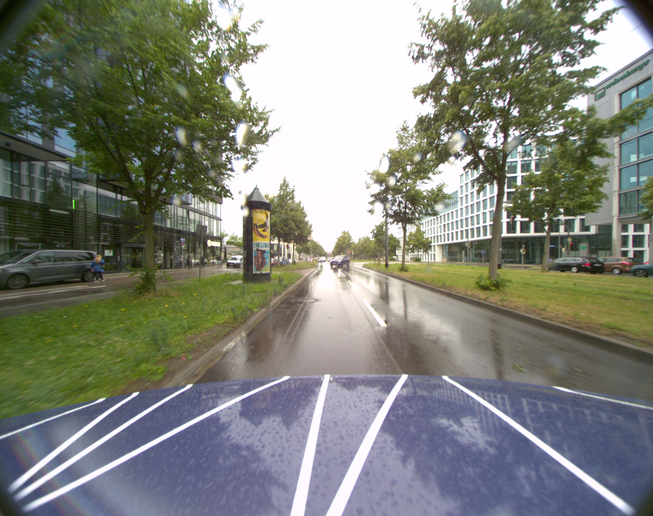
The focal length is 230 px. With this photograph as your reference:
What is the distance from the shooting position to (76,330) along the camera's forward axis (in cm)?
479

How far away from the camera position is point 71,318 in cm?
559

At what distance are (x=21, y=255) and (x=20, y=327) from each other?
1126 centimetres

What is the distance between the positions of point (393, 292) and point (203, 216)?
34.6 m

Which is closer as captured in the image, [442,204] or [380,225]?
[442,204]

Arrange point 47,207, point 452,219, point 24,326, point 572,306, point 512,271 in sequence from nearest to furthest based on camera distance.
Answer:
1. point 24,326
2. point 572,306
3. point 47,207
4. point 512,271
5. point 452,219

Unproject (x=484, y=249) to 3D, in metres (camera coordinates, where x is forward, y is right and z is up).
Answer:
(62.14, 42.42, 2.93)

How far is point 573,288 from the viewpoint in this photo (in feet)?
31.1

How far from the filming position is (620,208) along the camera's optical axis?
32.1 meters

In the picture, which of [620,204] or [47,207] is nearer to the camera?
[47,207]

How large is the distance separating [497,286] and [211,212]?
39966 millimetres

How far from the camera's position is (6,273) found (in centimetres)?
1029

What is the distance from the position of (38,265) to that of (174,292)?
8.22 metres

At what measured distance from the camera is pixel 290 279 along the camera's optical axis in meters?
14.5

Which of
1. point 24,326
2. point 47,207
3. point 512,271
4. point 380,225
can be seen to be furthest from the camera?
point 380,225

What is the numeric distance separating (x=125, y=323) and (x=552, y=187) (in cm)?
2630

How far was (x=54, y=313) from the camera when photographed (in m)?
6.01

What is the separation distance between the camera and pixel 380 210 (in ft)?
58.9

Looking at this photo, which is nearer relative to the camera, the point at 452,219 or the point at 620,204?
the point at 620,204

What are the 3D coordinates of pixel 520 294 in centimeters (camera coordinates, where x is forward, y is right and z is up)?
(861, 723, -127)

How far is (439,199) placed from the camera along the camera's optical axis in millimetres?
14569

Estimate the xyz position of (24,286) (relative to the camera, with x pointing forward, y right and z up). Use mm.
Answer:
(10772, -14270, -1221)

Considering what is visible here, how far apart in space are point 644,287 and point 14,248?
110 ft
